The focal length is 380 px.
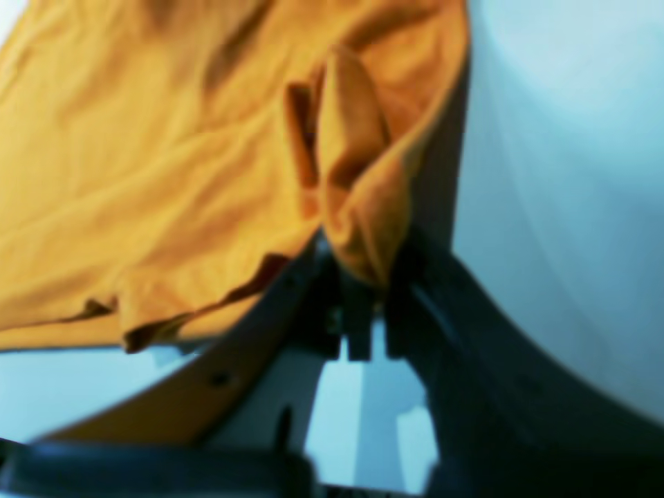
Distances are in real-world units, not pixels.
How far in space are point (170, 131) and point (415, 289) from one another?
0.175 m

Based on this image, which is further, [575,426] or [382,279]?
[382,279]

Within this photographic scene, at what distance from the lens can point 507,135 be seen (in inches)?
4.73

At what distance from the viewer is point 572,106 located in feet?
0.359

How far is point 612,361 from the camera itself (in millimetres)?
104

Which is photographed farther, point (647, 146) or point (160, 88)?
point (160, 88)

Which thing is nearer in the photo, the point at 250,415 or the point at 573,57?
the point at 250,415

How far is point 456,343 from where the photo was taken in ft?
0.213

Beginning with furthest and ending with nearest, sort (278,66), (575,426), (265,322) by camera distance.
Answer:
1. (278,66)
2. (265,322)
3. (575,426)

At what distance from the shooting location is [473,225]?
0.409 feet

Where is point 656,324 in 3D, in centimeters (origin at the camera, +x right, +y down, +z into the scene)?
(9.2, 2.1, 9.8)

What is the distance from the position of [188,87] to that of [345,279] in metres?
0.157

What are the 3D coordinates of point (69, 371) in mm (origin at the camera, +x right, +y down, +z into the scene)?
(-156, 73, 244)

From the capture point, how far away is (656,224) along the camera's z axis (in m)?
0.098

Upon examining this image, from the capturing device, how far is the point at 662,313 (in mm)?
97

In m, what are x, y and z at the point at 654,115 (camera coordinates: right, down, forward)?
(0.092, -0.038, 0.098)

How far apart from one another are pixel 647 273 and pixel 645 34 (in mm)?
69

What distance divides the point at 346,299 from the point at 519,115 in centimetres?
8.4

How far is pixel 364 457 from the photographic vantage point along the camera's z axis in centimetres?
14.9

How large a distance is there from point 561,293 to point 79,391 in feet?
0.853

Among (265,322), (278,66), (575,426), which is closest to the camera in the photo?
(575,426)

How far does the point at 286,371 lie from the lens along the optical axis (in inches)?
2.78

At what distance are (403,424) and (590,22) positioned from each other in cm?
14.9
